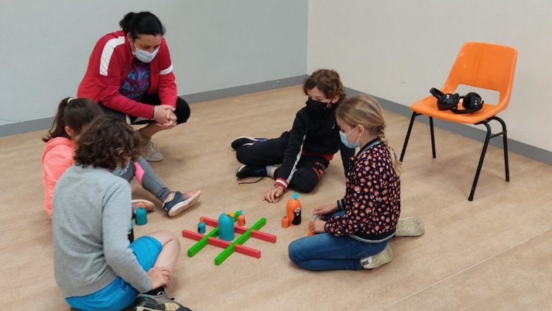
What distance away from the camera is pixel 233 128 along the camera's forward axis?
3.87 m

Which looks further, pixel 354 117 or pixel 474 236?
pixel 474 236

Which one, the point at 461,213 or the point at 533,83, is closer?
the point at 461,213

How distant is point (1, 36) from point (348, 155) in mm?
2476

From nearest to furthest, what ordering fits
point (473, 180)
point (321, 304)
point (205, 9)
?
point (321, 304) < point (473, 180) < point (205, 9)

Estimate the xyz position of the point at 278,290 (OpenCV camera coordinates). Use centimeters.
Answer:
(1, 52, 207)

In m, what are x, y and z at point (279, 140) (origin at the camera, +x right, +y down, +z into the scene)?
(0.02, -0.08, 3.05)

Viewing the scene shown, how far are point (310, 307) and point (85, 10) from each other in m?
2.84

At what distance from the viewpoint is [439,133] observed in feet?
12.3

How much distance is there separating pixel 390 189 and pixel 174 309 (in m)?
0.90

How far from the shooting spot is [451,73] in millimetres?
3145

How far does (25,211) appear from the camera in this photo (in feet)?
8.91

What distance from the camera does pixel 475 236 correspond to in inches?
95.6

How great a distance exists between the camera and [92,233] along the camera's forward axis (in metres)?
1.70

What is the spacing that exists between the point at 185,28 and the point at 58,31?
3.16ft

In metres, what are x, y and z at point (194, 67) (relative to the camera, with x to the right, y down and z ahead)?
(-0.67, -0.73, 4.40)

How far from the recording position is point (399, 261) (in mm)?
2244

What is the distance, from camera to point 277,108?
14.2 ft

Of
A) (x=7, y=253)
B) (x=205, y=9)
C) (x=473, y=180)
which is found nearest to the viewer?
(x=7, y=253)

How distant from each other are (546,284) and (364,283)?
0.71 m

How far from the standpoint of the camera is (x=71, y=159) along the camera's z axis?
233cm

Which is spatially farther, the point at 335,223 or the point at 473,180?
the point at 473,180

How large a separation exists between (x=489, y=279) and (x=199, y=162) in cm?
182
